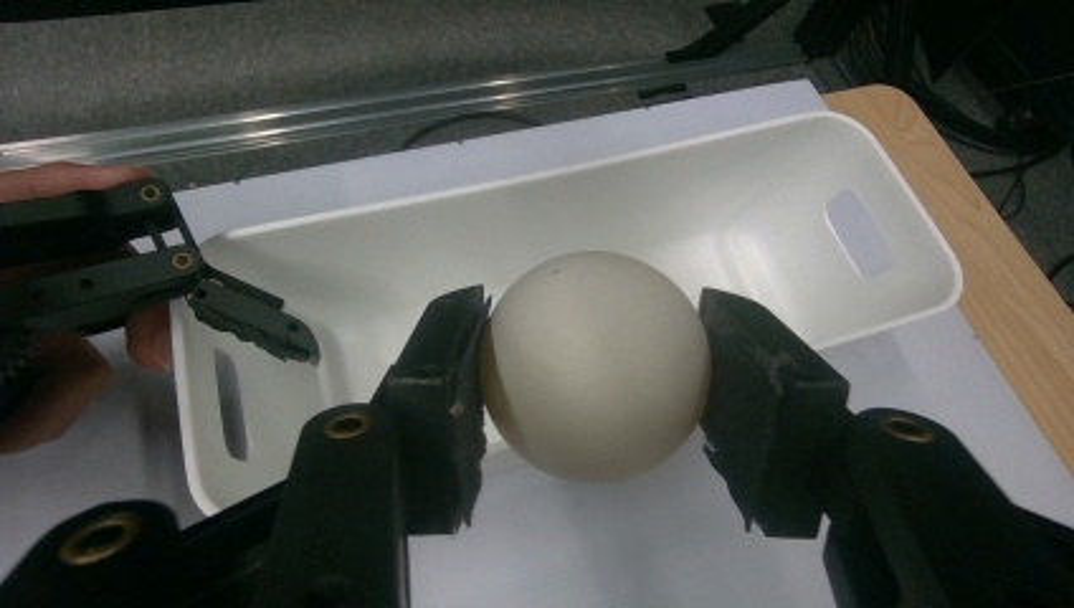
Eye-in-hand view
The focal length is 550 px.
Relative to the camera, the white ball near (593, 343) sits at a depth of 3.3 inches.
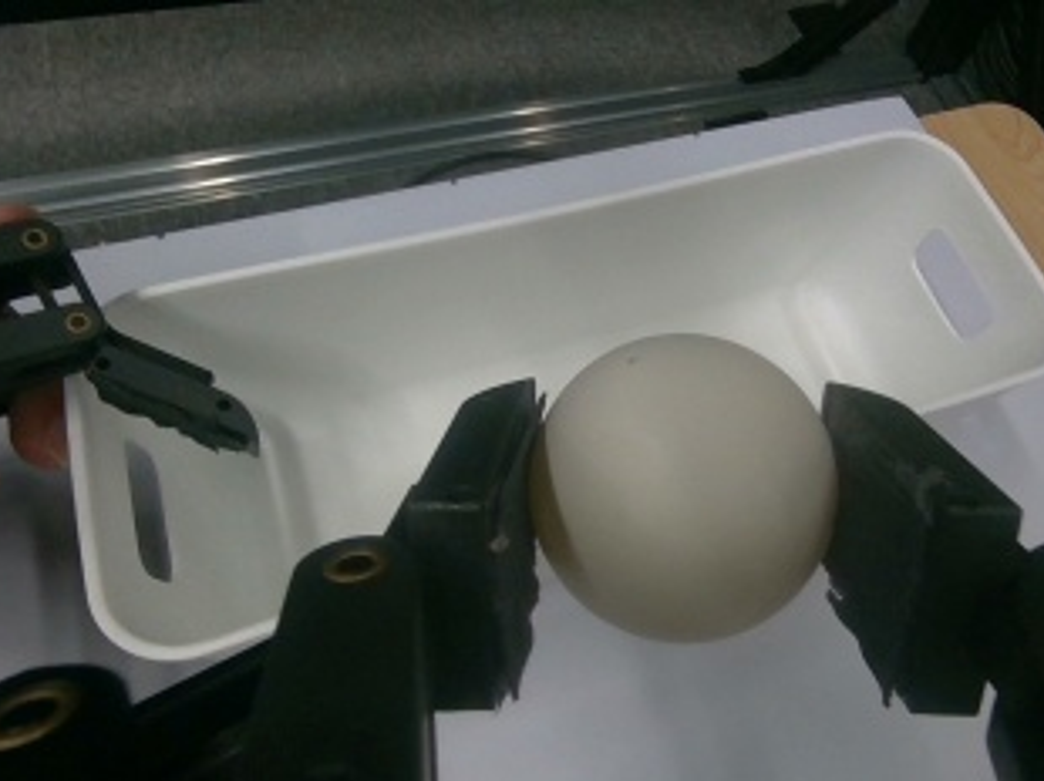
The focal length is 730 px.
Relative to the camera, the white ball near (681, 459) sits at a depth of 3.3 inches.
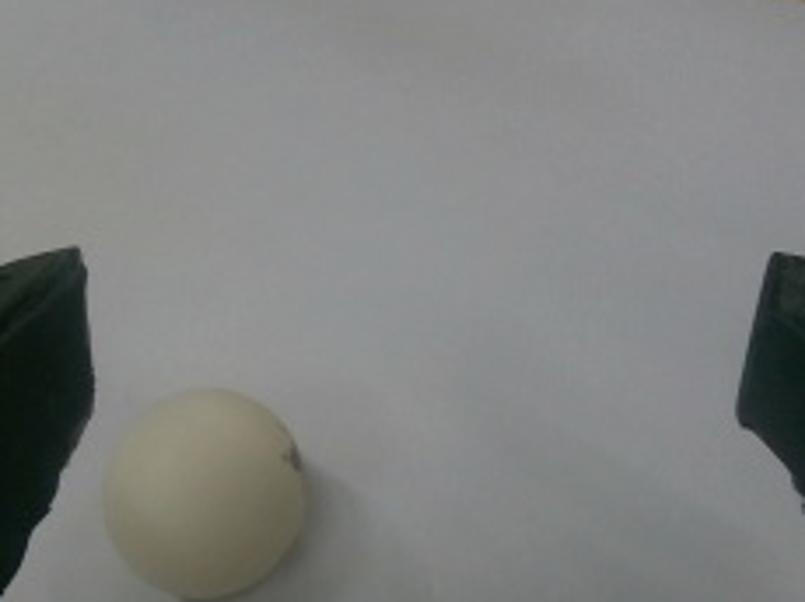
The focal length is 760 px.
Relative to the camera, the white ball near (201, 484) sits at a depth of 5.7 inches.
